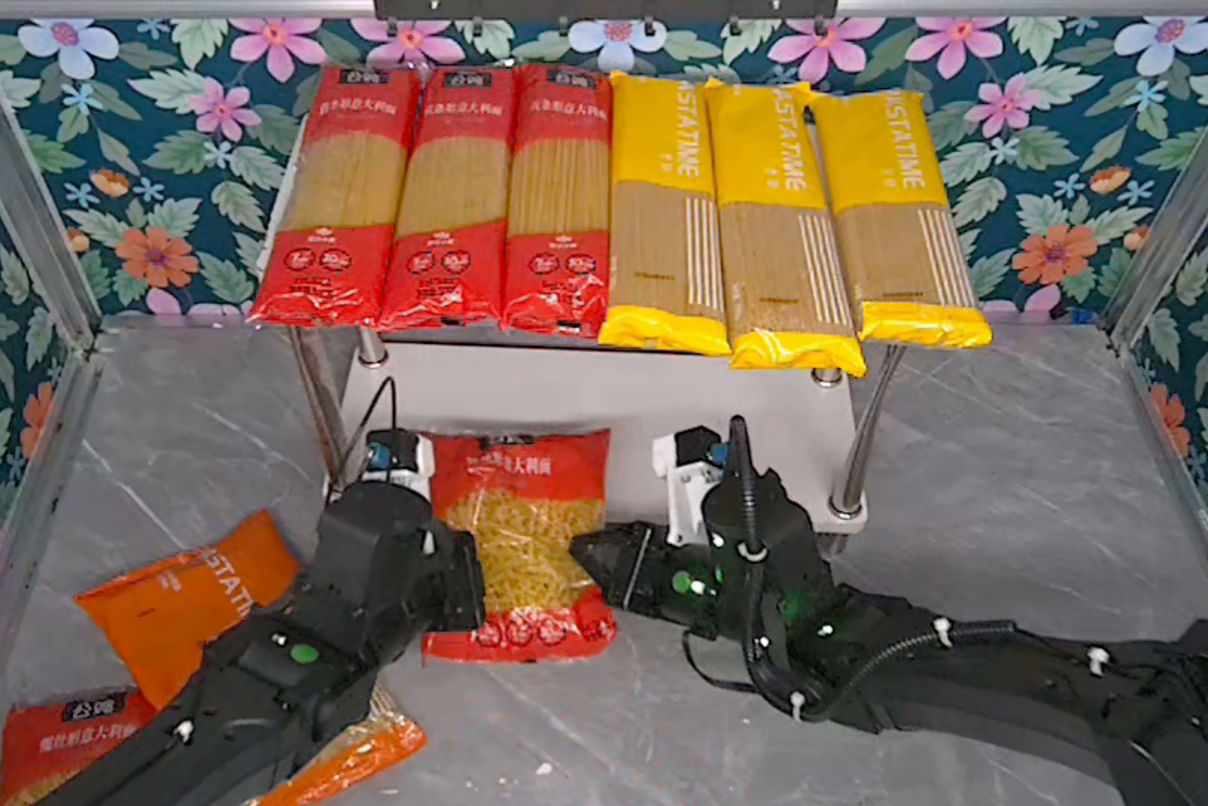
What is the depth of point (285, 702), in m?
0.586
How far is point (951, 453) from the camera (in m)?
1.118
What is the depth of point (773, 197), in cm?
79.8
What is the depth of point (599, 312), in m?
0.730
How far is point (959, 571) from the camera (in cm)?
105.9
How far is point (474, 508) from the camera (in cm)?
86.6
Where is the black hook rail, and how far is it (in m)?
(475, 5), 0.935 m
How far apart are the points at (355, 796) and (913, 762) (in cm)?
46.4
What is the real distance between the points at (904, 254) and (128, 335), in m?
0.869
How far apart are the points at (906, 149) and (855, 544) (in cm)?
39.6
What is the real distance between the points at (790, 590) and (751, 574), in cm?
3.0
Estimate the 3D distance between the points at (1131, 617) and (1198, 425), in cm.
26.9
